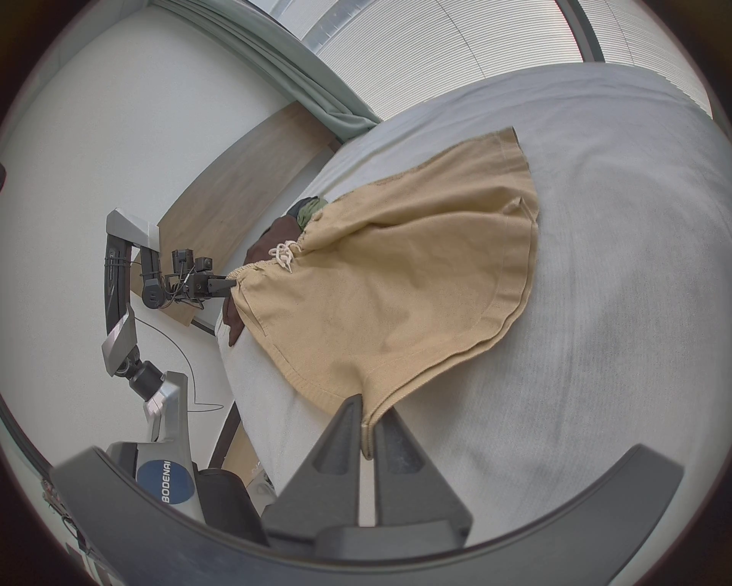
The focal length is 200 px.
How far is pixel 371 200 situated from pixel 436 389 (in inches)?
9.97

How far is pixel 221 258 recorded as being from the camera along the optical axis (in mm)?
825

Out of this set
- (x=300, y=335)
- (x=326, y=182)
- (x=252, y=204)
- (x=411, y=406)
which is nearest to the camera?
(x=411, y=406)

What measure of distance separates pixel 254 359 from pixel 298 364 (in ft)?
0.623

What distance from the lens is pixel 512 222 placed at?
0.125 m

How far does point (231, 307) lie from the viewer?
1.772ft

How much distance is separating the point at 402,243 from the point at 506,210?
10.2cm

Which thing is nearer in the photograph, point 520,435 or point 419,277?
point 520,435

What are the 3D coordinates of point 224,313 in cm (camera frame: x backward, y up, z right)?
(-56.6, -6.3, -46.1)

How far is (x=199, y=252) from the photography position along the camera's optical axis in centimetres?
75.3

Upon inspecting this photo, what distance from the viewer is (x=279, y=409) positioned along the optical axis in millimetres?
228

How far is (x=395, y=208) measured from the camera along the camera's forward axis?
0.219 m

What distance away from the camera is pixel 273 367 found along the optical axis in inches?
11.33

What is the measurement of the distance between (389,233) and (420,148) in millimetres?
329

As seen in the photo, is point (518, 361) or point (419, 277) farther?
point (419, 277)

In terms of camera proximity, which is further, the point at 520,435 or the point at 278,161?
the point at 278,161

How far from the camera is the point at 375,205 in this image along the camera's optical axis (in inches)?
10.16

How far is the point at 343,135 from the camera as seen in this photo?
3.607ft

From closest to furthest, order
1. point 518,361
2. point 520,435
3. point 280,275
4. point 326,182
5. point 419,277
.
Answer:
1. point 520,435
2. point 518,361
3. point 419,277
4. point 280,275
5. point 326,182

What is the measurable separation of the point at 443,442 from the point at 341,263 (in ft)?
0.814

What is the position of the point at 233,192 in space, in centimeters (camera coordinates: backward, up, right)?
(-82.9, 52.0, -67.6)

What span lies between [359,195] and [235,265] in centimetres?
81.3

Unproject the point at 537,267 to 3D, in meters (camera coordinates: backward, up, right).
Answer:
(-0.124, 0.020, 0.135)
